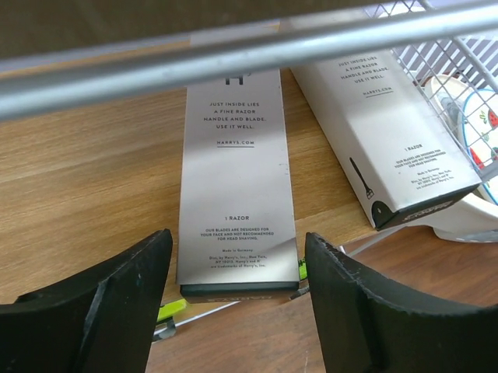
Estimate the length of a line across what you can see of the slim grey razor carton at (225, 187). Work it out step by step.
Actual span ≈ 5.4 cm
Endpoints: (181, 190), (289, 183)
Span in pixels = √((289 − 181)² + (190 − 183)²) = 108 px
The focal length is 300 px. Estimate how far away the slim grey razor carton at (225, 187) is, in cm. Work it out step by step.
Depth = focal length × actual span ÷ span in pixels = 300 × 5.4 ÷ 108 = 15.0 cm
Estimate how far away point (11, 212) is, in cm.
17.4
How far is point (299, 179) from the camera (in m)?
0.20
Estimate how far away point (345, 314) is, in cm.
8.9
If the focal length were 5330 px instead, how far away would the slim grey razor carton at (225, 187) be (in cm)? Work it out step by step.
Depth = focal length × actual span ÷ span in pixels = 5330 × 5.4 ÷ 108 = 266.5 cm
